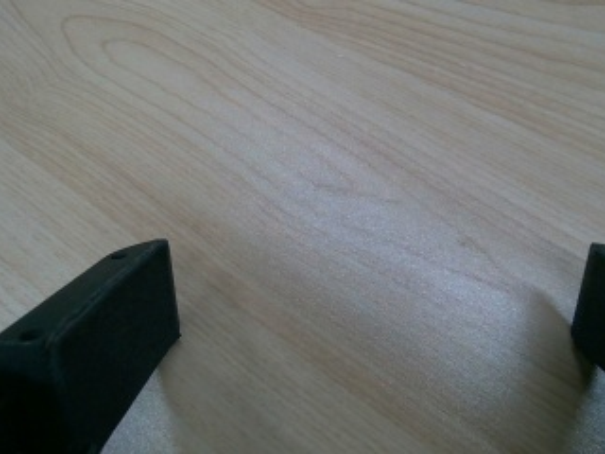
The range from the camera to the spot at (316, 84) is 13.2 cm.
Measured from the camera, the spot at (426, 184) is 11.2 cm away.
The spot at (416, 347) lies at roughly 9.3 cm from the camera.
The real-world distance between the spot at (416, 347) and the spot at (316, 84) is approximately 8.6 cm.
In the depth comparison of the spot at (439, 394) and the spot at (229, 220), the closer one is the spot at (439, 394).
